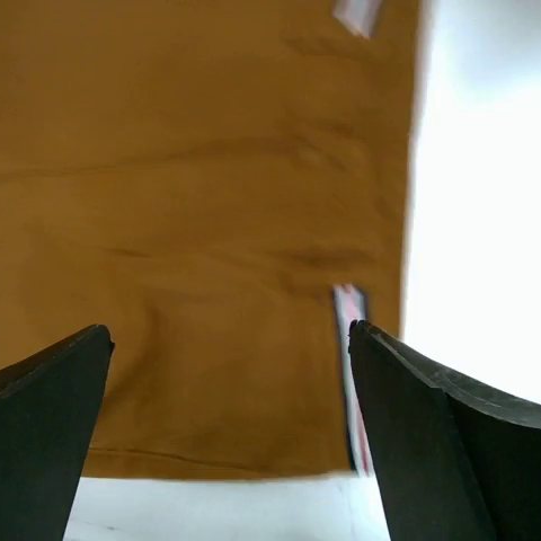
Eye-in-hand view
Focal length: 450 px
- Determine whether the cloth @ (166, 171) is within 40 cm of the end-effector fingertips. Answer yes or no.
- yes
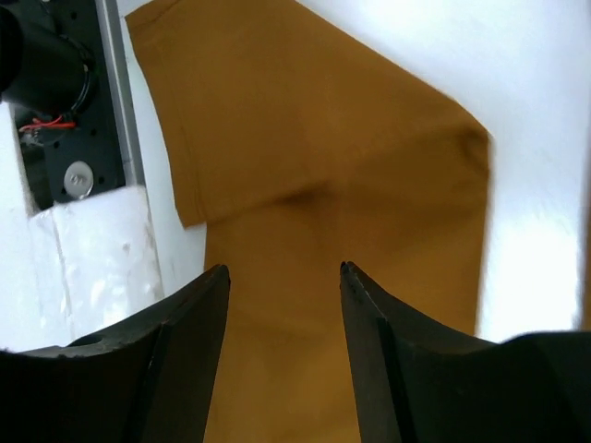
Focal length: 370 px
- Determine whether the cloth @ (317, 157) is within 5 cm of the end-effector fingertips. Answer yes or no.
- no
